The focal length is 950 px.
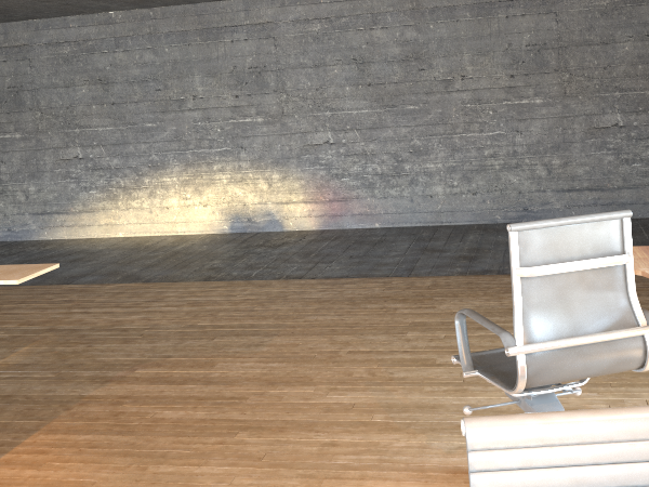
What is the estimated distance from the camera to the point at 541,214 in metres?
10.0

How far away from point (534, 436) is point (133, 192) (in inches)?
375

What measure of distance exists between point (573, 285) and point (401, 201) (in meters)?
7.17

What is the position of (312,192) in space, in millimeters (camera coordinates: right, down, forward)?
(-138, -564, 10500)

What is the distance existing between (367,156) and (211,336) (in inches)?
184

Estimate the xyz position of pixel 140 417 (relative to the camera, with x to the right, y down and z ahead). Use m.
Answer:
(-0.87, 0.81, 4.64)

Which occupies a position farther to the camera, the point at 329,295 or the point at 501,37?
the point at 501,37

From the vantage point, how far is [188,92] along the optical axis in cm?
1061

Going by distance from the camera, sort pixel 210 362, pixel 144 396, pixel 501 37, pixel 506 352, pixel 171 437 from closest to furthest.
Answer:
pixel 506 352, pixel 171 437, pixel 144 396, pixel 210 362, pixel 501 37

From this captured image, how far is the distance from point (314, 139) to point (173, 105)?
66.0 inches

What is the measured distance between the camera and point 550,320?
10.3 feet

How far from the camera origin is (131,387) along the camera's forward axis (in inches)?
201

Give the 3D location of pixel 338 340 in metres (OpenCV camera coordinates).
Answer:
(0.08, 0.56, 5.73)

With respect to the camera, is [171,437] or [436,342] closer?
[171,437]

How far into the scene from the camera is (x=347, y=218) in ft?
34.3

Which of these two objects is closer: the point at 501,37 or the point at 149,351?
the point at 149,351

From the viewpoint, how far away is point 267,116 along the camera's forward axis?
34.3 feet

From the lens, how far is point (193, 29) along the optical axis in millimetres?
10468

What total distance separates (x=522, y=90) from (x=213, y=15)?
3470mm

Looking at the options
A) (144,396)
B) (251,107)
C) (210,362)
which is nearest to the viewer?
(144,396)

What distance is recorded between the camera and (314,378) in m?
5.05

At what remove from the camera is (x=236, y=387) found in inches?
196

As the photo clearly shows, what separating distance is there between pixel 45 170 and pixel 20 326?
4868 millimetres
